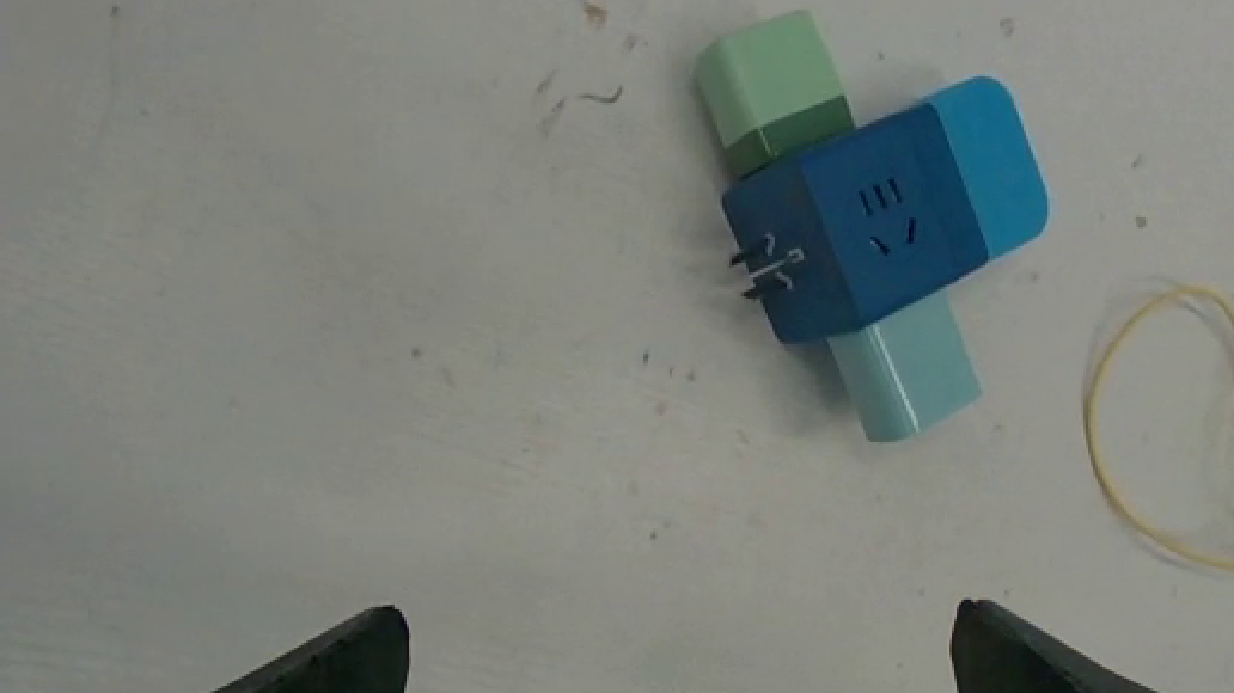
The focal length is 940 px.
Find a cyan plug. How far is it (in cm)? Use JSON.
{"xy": [998, 139], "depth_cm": 34.7}
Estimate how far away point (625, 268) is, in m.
0.326
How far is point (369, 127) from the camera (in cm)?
29.1
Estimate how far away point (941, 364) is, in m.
0.322
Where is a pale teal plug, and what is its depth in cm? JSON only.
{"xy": [902, 378], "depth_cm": 31.6}
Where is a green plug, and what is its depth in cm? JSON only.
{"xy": [768, 87], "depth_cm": 30.7}
